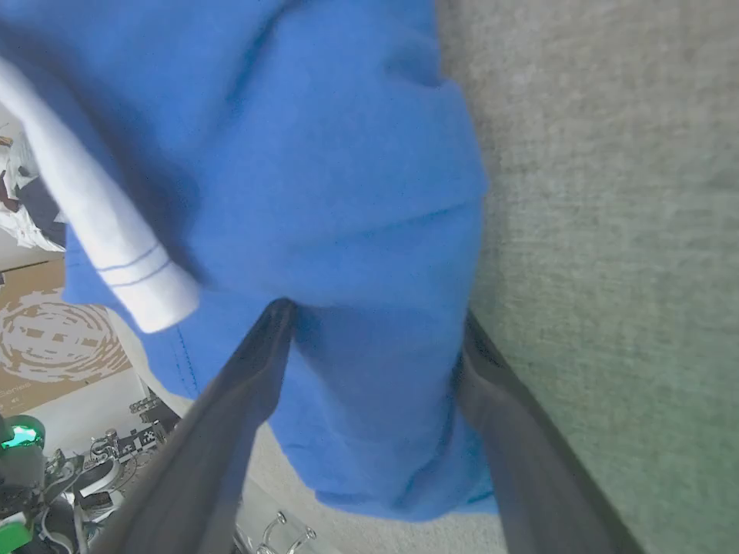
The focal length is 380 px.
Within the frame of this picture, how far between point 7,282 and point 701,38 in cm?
183.7

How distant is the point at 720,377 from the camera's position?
7.5cm

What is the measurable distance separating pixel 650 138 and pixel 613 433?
0.067 m

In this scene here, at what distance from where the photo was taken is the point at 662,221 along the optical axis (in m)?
0.073

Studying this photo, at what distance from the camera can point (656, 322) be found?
0.079 meters

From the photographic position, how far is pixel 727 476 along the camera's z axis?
0.079m

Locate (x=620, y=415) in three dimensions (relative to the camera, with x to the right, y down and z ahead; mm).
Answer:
(58, 32, 89)

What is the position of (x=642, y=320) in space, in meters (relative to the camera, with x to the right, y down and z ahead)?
(0.057, 0.009, 0.080)

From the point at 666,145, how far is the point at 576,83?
2.0cm

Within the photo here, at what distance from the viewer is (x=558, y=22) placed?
74mm

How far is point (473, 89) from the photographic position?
3.46 inches

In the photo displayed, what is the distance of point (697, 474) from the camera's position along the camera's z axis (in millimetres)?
83

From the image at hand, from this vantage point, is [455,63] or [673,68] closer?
[673,68]

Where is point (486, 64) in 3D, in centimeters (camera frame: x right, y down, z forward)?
(2.6, -4.7, 8.4)

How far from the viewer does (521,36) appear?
0.259 ft

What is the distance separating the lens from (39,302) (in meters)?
1.365

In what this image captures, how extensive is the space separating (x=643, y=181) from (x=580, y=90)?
0.85 inches

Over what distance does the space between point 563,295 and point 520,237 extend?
0.016 meters
